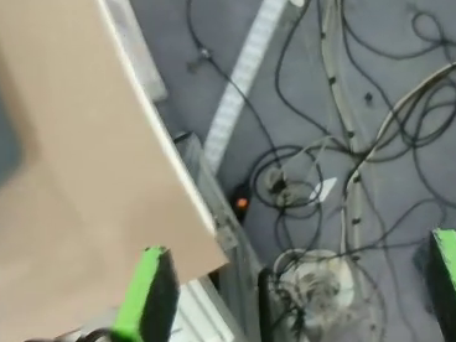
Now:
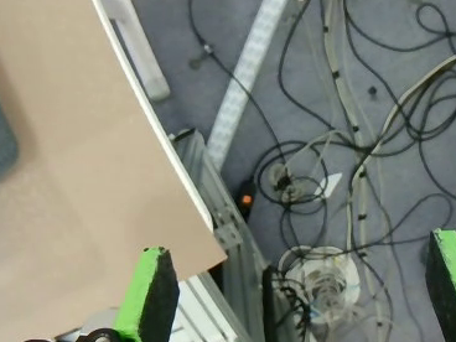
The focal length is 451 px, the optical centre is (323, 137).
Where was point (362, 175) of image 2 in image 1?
[356, 180]
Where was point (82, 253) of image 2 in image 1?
[84, 254]
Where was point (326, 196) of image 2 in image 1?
[321, 200]
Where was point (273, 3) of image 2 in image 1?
[271, 8]
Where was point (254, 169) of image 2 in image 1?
[250, 172]
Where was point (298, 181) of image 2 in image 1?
[293, 185]
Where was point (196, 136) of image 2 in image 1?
[193, 140]
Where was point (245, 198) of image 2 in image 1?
[241, 202]
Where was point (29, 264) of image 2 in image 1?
[31, 264]
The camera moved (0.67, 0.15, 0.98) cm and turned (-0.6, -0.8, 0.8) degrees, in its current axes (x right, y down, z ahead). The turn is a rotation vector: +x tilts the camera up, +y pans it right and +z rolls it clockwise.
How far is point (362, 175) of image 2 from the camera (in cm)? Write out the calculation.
In image 1: (356, 180)
Lens distortion: small
Corrected for the turn = (356, 180) rotated by (0.6, 0.8, -0.8) degrees = (363, 175)
Disparity in x = 363 - 362 = 1 px, too small to triangulate
Depth by eye: about 136.1 cm
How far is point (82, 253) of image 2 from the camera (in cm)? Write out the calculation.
In image 1: (84, 254)
Lens distortion: too large to triangulate
Depth by eye: about 37.2 cm
